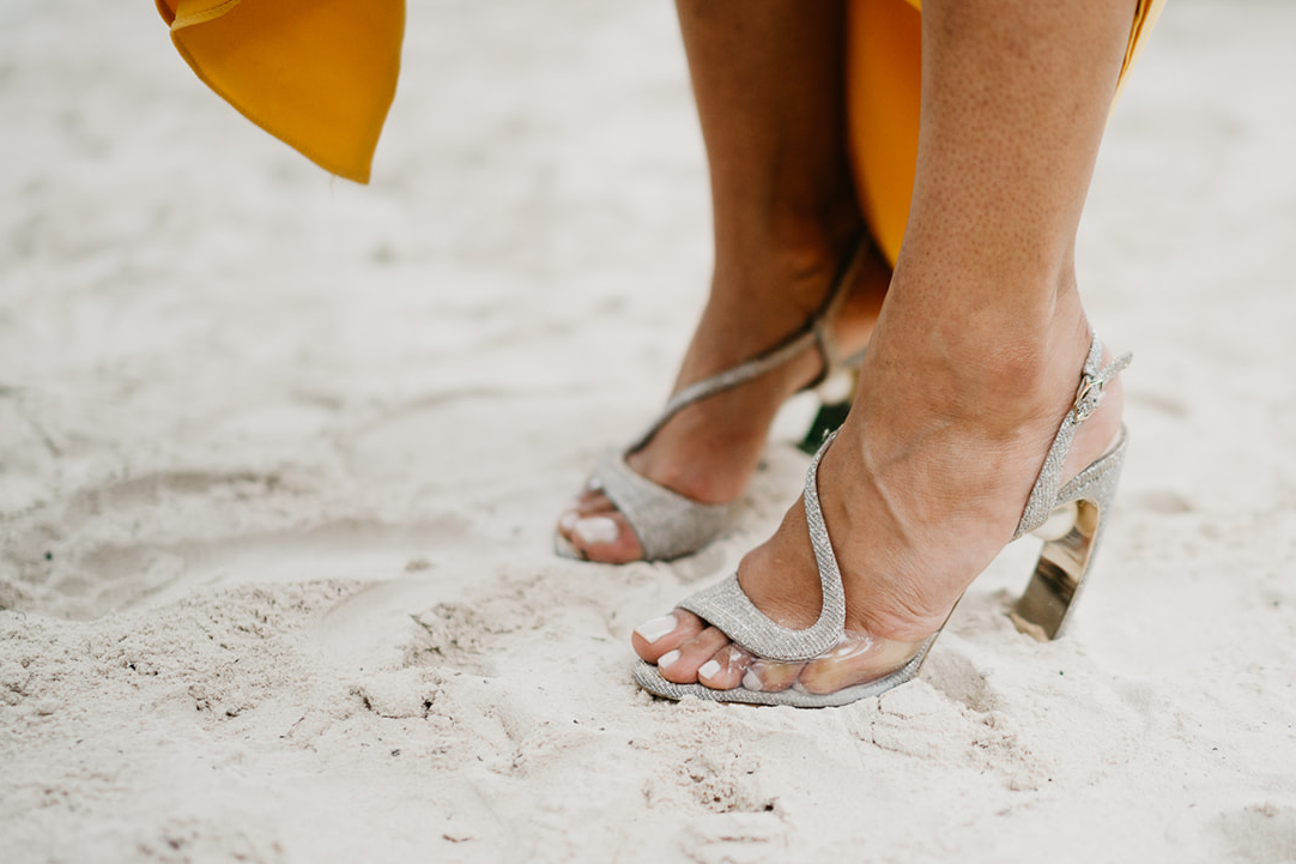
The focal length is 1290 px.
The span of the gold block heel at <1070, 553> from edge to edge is 0.02 meters.
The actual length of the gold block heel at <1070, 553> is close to 0.09 meters.
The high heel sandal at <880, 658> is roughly 0.08 meters across.
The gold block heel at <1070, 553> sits 0.51 meters from the camera.
